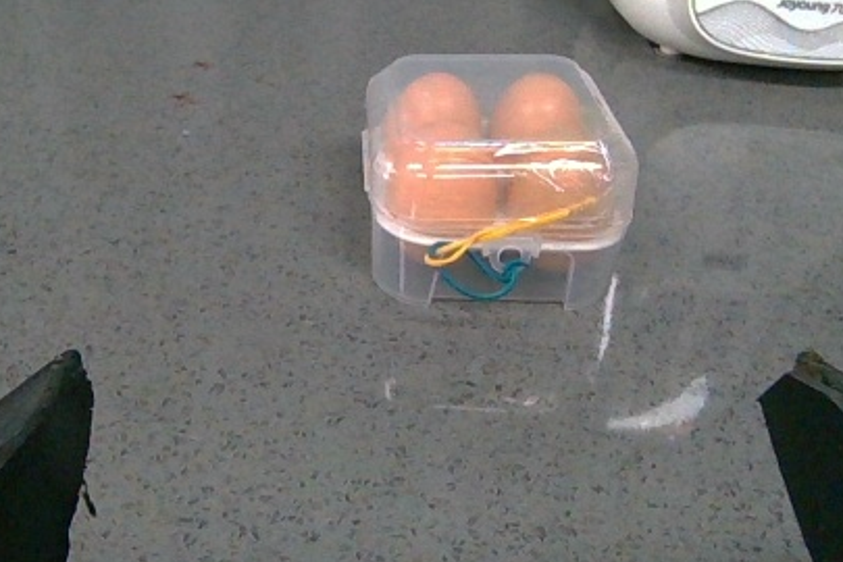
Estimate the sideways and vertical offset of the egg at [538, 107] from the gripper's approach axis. 6.7 cm right / 6.6 cm down
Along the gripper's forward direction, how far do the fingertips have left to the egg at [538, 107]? 24.1 cm
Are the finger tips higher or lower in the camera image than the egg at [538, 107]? lower
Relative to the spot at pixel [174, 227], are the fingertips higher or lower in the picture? lower
